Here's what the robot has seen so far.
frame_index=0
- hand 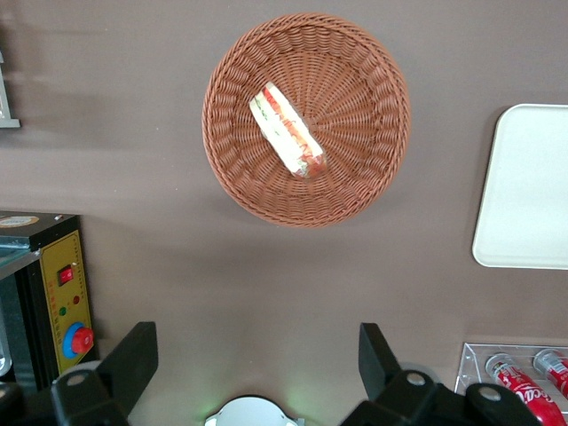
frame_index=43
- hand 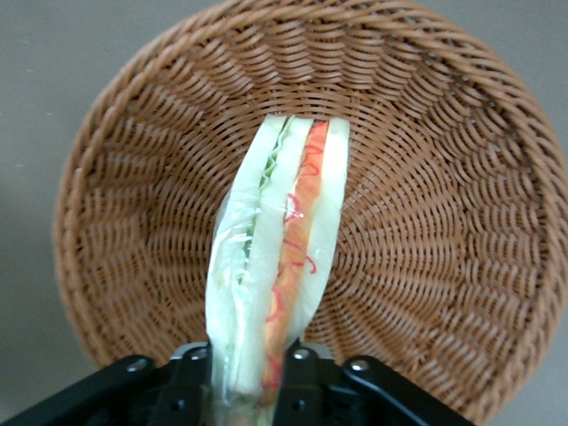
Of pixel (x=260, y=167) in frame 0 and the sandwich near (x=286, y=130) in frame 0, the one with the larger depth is pixel (x=260, y=167) in frame 0.
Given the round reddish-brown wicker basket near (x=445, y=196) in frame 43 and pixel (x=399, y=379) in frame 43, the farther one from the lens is the round reddish-brown wicker basket near (x=445, y=196) in frame 43.
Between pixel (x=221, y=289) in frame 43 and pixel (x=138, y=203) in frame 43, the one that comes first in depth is pixel (x=221, y=289) in frame 43.
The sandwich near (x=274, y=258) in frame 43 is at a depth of 0.142 meters.
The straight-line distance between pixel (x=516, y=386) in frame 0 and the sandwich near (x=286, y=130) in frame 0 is 0.552 meters.
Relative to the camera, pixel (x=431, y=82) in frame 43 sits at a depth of 0.190 meters.
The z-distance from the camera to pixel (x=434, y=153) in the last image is 0.224 meters.
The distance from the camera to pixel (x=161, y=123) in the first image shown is 0.541 meters.
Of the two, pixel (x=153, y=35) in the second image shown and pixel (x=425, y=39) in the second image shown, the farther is pixel (x=153, y=35) in the second image shown.
